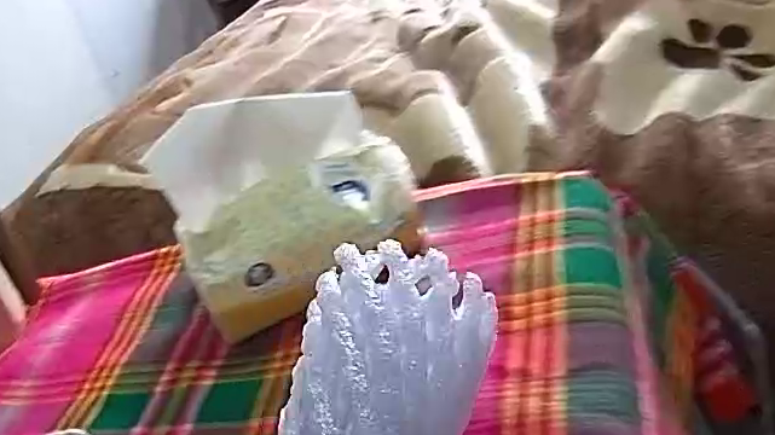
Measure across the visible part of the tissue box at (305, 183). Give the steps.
Physical size ~ 14.7 cm
Endpoints: (178, 241), (394, 143)
Size in the image = sqrt((394 - 178)**2 + (241 - 143)**2) = 237 px
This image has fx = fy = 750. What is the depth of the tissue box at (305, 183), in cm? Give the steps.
Distance from the camera = focal length * physical size / size in the image = 750 * 14.7 / 237 = 46.5 cm
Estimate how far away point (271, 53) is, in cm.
106.8
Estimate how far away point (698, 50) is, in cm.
65.9
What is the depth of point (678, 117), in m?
0.56
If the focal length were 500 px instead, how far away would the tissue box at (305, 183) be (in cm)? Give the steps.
Distance from the camera = focal length * physical size / size in the image = 500 * 14.7 / 237 = 31.0 cm
